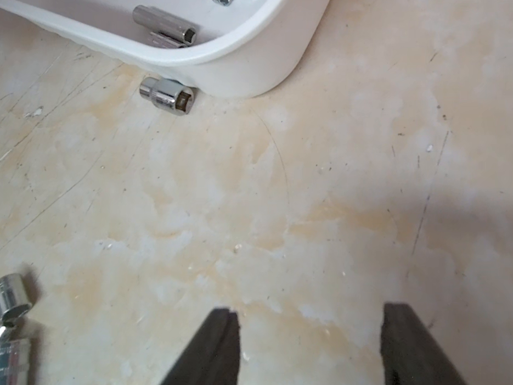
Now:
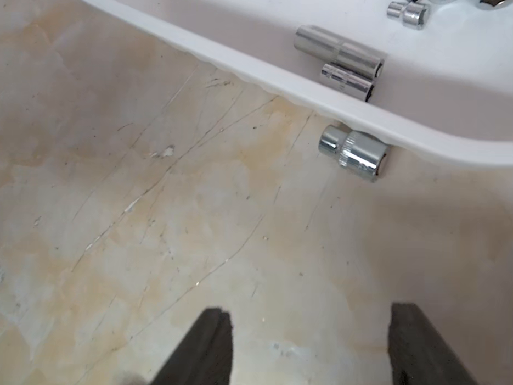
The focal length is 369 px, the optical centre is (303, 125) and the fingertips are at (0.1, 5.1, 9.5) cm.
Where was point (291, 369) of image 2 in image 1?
[109, 258]
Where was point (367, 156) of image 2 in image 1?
[168, 94]
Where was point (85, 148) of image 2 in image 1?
out of view
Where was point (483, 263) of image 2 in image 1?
[248, 166]
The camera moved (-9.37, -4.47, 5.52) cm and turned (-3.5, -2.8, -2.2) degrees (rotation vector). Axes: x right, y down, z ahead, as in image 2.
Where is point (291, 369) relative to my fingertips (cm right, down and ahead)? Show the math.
Match in image 1: (109, 258)
Lens distortion: small
Corrected for the turn = (109, 258) rotated by (3.5, 2.8, 2.2) degrees = (131, 223)
Shift in x = 131 - 291 = -160 px
Pixels from centre = 131 - 303 = -172 px
Depth = (focal length * move right - pixels from centre * move ahead) / shift = (369 * (-9.37) - (-172) * 5.52) / (-160) = (-3457.53 - (-949.44)) / (-160) = -2508.09 / (-160) = 15.7 cm
Right of the camera ~ -0.5 cm
Down from the camera ~ 9.7 cm
From the fingertips = (right, down, depth) - fingertips = (-0.5, 9.7, 15.7) - (0.1, 5.1, 9.5) = (-0.6, 4.6, 6.2) cm
Between the fingers? no
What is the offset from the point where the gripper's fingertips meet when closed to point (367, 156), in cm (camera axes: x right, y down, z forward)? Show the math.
Match in image 1: (168, 94)
Lens distortion: small
Corrected for the turn = (168, 94) rotated by (3.5, 2.8, 2.2) degrees = (189, 67)
Shift in x = 189 - 367 = -178 px
Pixels from centre = 189 - 303 = -114 px
Depth = (focal length * move right - pixels from centre * move ahead) / shift = (369 * (-9.37) - (-114) * 5.52) / (-178) = (-3457.53 - (-629.28)) / (-178) = -2828.25 / (-178) = 15.9 cm
Right of the camera = (x - centre x) * depth / focal length = (367 - 303) * 15.9 / 369 = 2.8 cm
Down from the camera = (y - centre y) * depth / focal length = (156 - 125) * 15.9 / 369 = 1.3 cm
From the fingertips = (right, down, depth) - fingertips = (2.8, 1.3, 15.9) - (0.1, 5.1, 9.5) = (2.7, -3.8, 6.4) cm
Between the fingers? no
